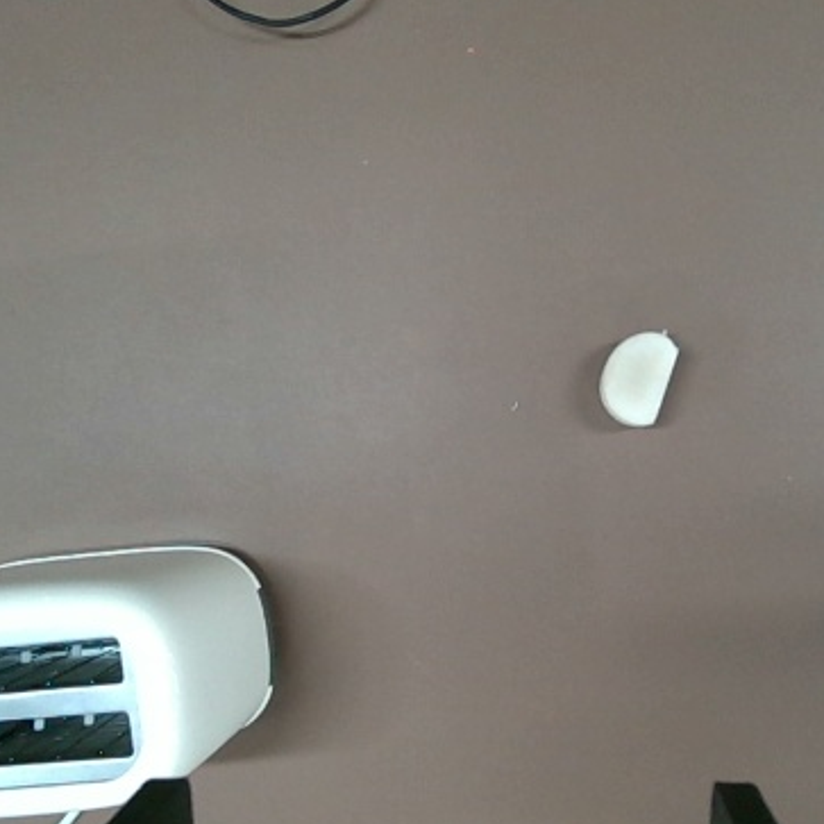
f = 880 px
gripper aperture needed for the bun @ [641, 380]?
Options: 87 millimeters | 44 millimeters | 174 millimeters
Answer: 44 millimeters
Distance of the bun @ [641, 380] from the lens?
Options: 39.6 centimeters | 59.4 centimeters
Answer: 59.4 centimeters
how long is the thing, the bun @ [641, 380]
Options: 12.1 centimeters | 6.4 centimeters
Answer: 6.4 centimeters
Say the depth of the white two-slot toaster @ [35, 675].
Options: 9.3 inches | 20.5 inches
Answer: 20.5 inches
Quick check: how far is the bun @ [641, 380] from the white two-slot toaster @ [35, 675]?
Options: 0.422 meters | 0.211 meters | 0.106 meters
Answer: 0.422 meters
